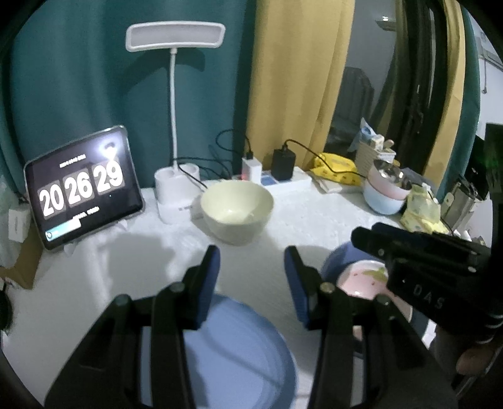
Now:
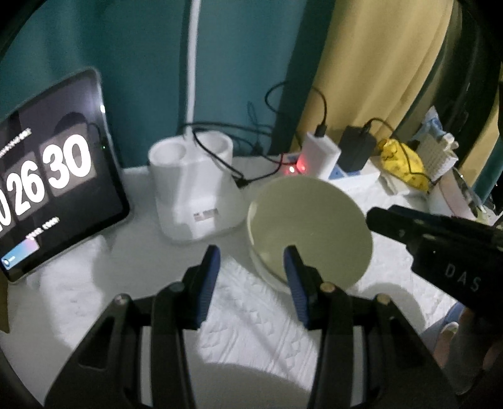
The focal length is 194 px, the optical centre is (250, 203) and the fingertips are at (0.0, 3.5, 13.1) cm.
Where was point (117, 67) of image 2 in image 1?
[133, 125]
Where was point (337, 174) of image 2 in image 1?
[271, 182]
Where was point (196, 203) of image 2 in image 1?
[180, 202]
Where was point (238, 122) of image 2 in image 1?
[203, 157]
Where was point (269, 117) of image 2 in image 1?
[225, 153]
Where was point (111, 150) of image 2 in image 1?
[134, 172]
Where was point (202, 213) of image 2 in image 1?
[183, 207]
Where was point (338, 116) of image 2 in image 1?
[266, 145]
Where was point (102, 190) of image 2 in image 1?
[127, 193]
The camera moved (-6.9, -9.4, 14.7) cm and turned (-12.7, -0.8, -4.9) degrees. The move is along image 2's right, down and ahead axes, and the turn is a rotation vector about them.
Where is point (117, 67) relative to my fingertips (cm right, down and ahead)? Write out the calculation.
Same point in image 1: (133, 125)
Lens distortion: too large to triangulate
Depth ≈ 12.7 cm
Right of the camera ≈ -13.8 cm
Down from the camera ≈ -14.1 cm
Offset = (right, down, depth) - fingertips = (-13.8, -14.1, 12.7) - (0.0, 3.5, 13.1) = (-13.8, -17.6, -0.4) cm
If I closed now, would that point be between the fingertips? no
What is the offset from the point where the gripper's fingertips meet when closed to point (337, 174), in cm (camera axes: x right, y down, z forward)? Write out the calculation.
Same point in image 1: (271, 182)
Lens distortion: too large to triangulate
Depth ≈ 26.7 cm
Right of the camera ≈ 13.1 cm
Down from the camera ≈ -4.2 cm
Offset = (right, down, depth) - fingertips = (13.1, -4.2, 26.7) - (0.0, 3.5, 13.1) = (13.1, -7.7, 13.6) cm
If I closed now, would that point be between the fingertips? no
